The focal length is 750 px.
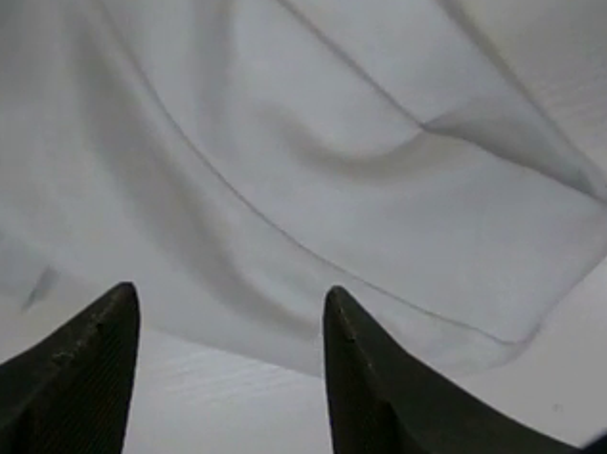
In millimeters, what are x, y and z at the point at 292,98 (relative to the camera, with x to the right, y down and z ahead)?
(-5, -53, 308)

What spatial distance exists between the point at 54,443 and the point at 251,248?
24.4 cm

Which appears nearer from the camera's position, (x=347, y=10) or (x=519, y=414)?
(x=347, y=10)

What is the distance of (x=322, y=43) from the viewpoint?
29.8cm

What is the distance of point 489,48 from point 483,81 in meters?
0.013

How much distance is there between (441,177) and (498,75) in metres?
0.046

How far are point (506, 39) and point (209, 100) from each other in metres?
0.120

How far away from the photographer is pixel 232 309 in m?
0.343

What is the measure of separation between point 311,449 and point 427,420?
0.948 ft

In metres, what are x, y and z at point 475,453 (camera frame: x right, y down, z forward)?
(0.016, 0.021, 0.073)

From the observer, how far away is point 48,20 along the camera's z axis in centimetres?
31.1

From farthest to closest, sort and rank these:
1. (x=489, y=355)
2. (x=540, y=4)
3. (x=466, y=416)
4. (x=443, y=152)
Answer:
1. (x=489, y=355)
2. (x=443, y=152)
3. (x=540, y=4)
4. (x=466, y=416)

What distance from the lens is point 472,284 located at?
32.3 centimetres

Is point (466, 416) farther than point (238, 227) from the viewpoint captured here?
No

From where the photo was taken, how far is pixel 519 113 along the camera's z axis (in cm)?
29.7

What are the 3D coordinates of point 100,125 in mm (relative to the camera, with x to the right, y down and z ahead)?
(-89, -44, 323)

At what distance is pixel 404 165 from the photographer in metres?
0.310

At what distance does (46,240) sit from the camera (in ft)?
1.134

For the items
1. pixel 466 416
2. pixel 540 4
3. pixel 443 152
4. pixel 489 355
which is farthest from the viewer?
pixel 489 355

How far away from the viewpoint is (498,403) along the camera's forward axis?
1.112ft

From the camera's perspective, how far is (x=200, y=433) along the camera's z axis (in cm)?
36.8

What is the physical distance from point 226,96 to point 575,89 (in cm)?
13.7

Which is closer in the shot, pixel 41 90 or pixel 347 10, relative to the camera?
pixel 347 10
